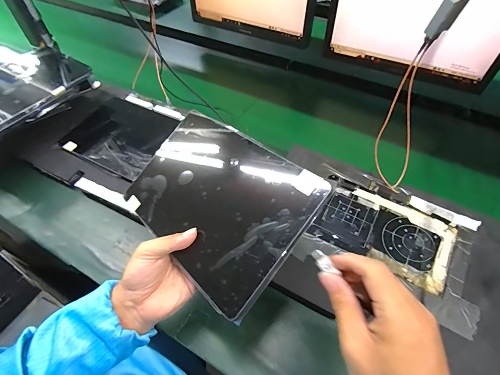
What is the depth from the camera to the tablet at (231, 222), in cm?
35.3
